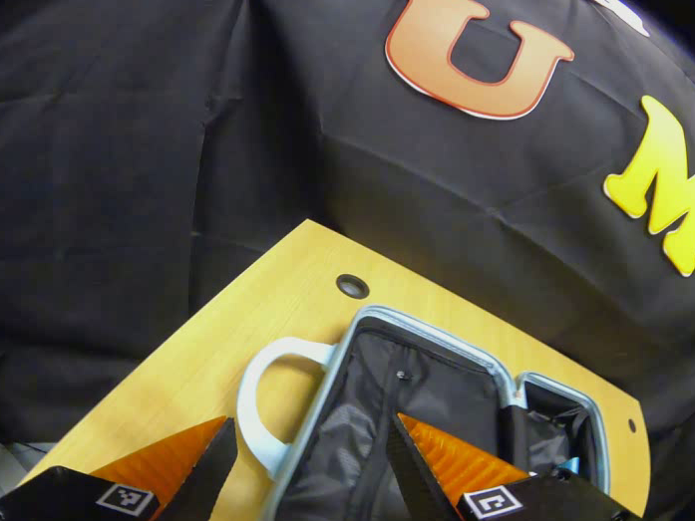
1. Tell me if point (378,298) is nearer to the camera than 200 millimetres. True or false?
False.
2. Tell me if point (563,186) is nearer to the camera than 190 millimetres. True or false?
False.
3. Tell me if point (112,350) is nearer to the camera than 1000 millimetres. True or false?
True.
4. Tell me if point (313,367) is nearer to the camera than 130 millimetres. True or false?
False.
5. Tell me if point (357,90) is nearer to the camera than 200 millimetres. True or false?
False.
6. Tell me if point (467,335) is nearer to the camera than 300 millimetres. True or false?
False.
